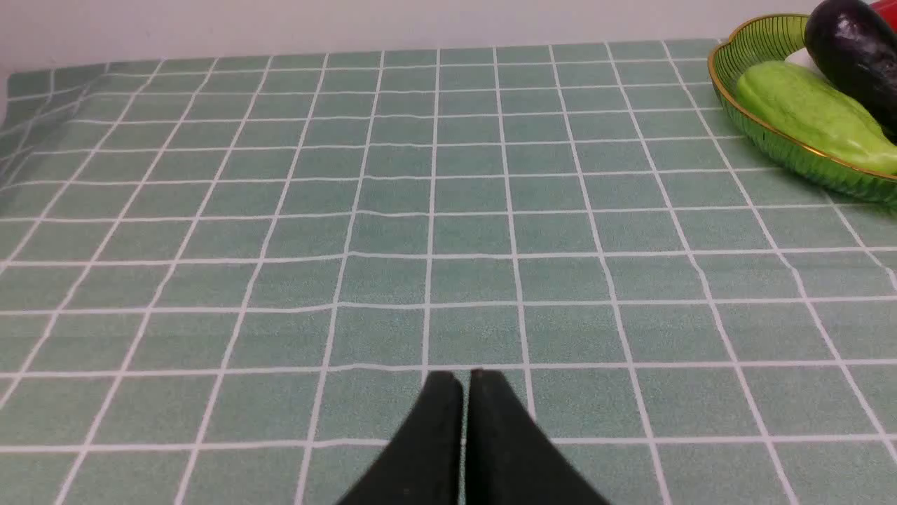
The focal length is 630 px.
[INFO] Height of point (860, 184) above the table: 0.023 m
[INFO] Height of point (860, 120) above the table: 0.045 m
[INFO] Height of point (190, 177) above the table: 0.000 m
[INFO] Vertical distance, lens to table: 0.231 m
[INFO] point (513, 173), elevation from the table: 0.000 m
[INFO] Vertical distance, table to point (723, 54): 0.032 m
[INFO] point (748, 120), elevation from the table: 0.028 m
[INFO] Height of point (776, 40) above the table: 0.031 m
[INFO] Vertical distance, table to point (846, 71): 0.058 m
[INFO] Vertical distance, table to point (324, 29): 0.020 m
